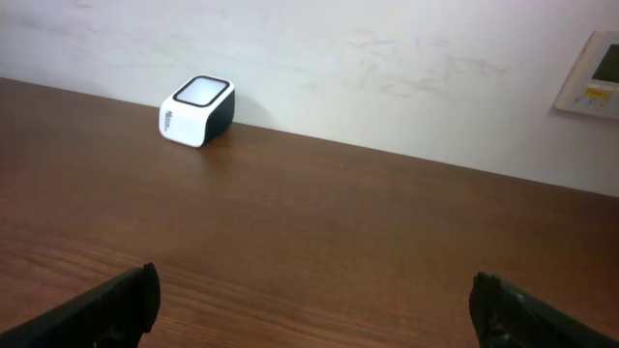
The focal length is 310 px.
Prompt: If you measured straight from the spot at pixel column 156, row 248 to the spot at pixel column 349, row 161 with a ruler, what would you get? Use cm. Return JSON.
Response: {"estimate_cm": 34.8}

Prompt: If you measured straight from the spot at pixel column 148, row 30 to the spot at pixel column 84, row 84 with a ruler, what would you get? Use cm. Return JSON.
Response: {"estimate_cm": 20.8}

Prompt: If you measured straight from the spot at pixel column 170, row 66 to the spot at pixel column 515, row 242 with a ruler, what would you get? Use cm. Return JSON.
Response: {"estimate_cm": 66.2}

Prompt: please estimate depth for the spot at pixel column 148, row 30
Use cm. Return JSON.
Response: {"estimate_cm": 59.1}

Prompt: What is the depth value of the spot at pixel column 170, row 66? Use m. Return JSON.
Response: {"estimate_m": 0.617}

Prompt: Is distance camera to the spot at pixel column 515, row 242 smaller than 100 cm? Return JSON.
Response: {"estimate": true}

